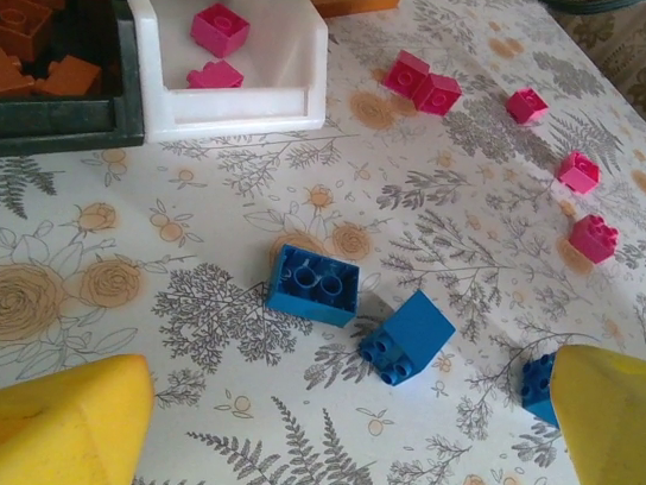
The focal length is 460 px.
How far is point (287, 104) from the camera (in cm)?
30.5
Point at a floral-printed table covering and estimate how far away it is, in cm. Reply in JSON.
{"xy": [96, 256], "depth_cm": 23.9}
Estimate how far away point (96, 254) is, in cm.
23.9
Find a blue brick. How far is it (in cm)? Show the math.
Pixel: (403, 346)
Edges: (376, 369), (439, 313)
Span in pixels = √((439 − 376)² + (369 − 313)²) = 84 px
Physical span ≈ 4.8 cm
Distance = focal length × physical span / span in pixels = 460 × 4.8 / 84 = 26.3 cm
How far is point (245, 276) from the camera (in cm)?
26.6
